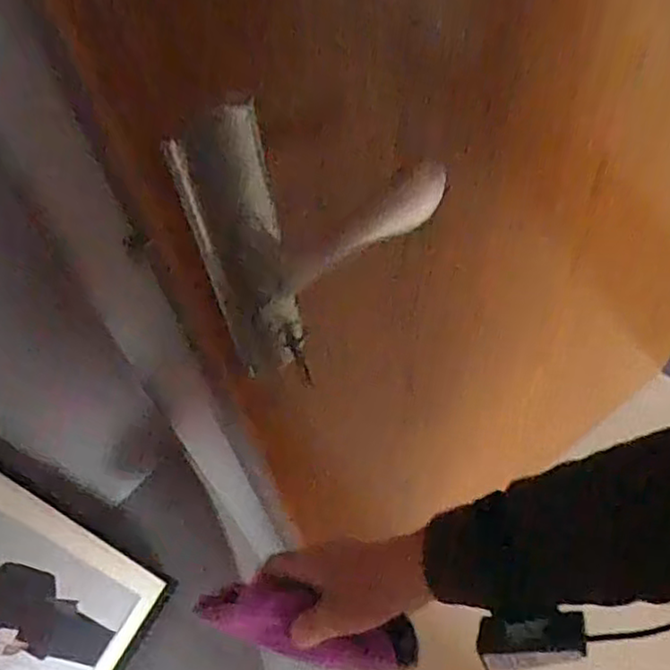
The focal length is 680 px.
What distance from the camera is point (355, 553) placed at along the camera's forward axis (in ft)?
1.457

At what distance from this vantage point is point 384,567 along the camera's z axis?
0.438 m

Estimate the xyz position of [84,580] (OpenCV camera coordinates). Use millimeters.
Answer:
(-181, 182, 489)

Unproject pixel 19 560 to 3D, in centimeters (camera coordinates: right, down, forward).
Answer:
(-20.6, 15.1, 44.9)

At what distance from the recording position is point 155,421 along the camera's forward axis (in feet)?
2.014

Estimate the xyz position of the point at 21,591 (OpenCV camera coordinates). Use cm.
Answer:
(-20.7, 17.4, 45.1)

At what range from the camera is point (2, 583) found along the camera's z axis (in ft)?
1.448

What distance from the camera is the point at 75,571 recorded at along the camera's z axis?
482mm

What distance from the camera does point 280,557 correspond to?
44.8 centimetres

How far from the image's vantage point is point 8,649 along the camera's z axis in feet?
1.468

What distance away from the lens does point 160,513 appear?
1.993 ft

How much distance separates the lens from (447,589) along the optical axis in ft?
1.314
